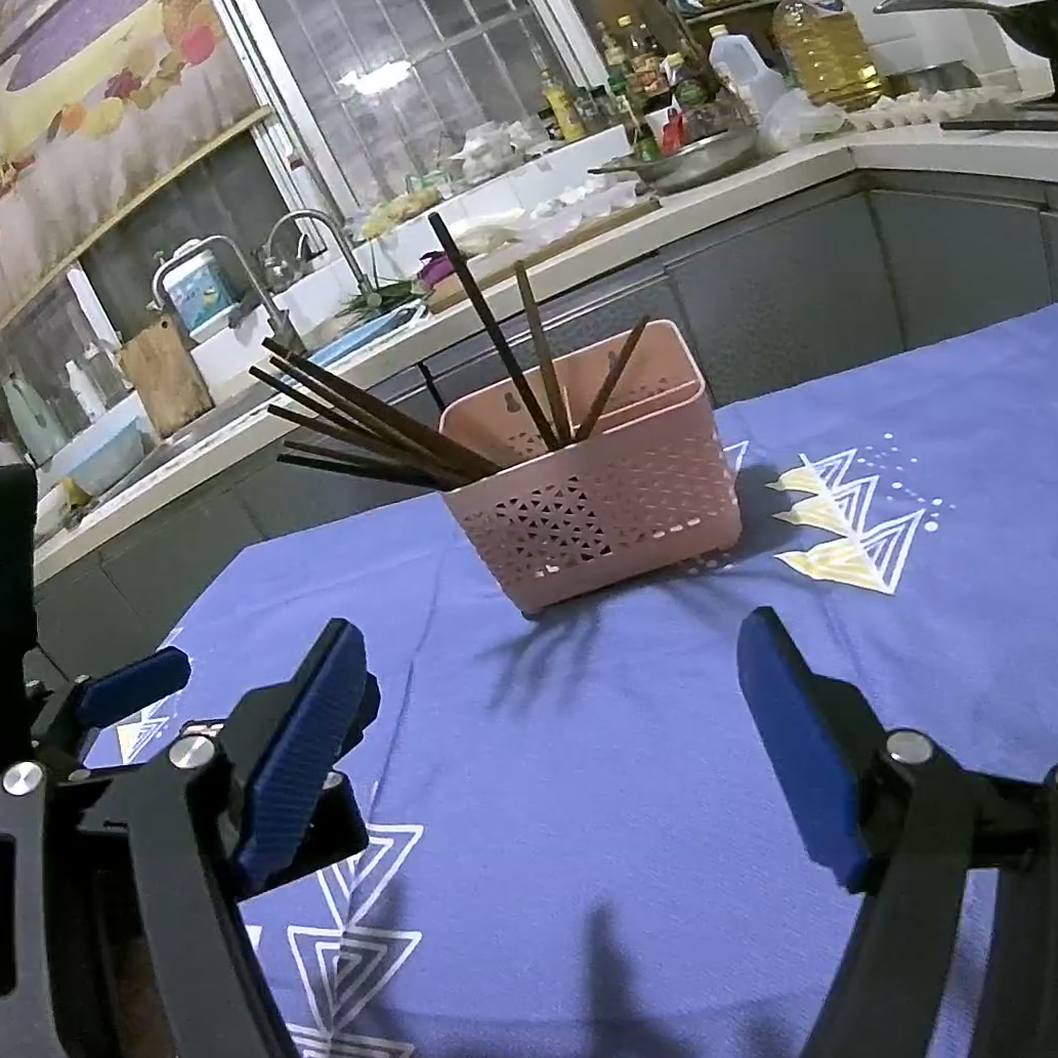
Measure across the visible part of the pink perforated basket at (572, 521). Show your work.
Actual span ≈ 15.3 cm
Opposite edges: (453, 514), (715, 425)
Apparent span = √((715 − 453)² + (514 − 425)²) = 277 px
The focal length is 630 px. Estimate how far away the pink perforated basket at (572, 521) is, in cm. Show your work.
Depth = focal length × actual span / apparent span = 630 × 15.3 / 277 = 34.8 cm
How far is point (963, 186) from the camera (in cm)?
60.1
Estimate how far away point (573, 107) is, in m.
1.229
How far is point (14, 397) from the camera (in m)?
1.243
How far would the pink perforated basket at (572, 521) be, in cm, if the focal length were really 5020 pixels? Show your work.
Depth = focal length × actual span / apparent span = 5020 × 15.3 / 277 = 277.3 cm
